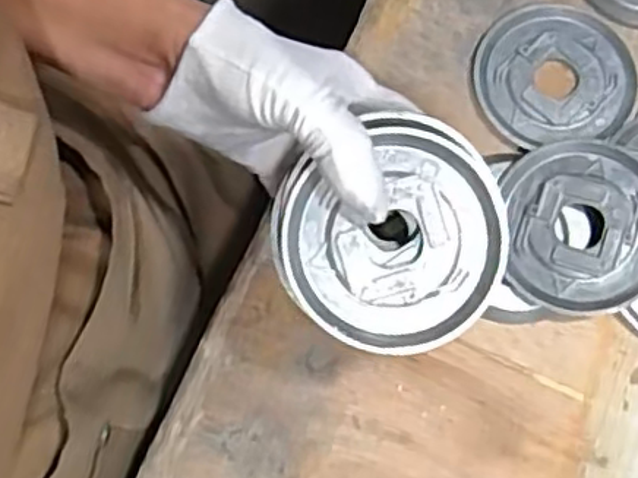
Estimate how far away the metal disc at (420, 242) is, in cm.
33.0
